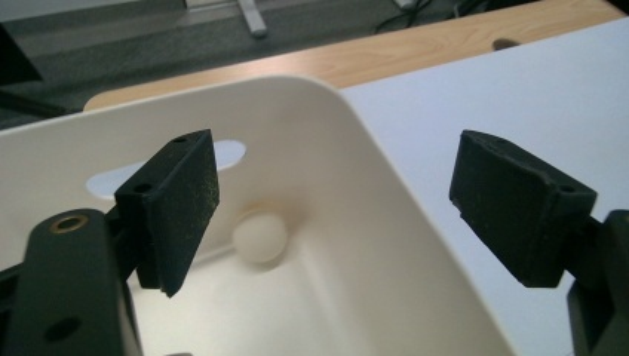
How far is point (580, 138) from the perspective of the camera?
0.346 meters

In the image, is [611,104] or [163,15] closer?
[611,104]

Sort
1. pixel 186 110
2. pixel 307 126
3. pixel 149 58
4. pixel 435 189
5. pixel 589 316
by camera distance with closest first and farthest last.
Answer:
pixel 589 316, pixel 186 110, pixel 307 126, pixel 435 189, pixel 149 58

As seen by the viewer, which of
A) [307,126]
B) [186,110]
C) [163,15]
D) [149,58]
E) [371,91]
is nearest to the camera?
[186,110]

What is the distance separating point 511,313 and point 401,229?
0.572 feet

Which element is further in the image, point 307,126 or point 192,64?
point 192,64

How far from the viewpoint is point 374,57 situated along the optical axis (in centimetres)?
43.0

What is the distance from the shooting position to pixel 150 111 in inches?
5.68

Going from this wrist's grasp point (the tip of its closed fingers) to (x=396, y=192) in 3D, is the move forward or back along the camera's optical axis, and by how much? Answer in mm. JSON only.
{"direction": "forward", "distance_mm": 25}

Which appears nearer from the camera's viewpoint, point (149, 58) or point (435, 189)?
point (435, 189)

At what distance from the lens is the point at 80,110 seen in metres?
1.199

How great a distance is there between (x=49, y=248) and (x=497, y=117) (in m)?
0.395

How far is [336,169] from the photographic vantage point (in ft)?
0.585

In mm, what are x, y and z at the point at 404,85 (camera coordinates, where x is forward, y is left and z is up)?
(373, -104, 108)

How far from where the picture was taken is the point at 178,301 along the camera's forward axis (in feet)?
0.760

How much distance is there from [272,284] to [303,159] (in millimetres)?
103

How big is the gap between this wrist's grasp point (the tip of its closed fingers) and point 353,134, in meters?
0.045

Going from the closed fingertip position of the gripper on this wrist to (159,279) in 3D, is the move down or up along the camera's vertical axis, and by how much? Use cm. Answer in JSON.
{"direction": "down", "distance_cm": 2.9}

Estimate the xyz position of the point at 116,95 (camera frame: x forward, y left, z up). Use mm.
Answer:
(364, 225, 94)

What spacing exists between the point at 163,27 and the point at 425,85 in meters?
1.496

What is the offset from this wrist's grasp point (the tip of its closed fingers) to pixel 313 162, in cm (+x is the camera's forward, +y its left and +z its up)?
(8.7, 0.5, 0.5)

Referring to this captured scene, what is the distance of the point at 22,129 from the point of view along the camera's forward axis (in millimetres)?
128

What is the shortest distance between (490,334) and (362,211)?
79mm

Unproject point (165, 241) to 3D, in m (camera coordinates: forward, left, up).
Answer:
(0.075, 0.035, -0.015)

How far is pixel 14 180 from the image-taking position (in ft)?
0.465

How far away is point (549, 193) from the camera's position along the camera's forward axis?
0.236 feet

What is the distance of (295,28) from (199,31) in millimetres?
448
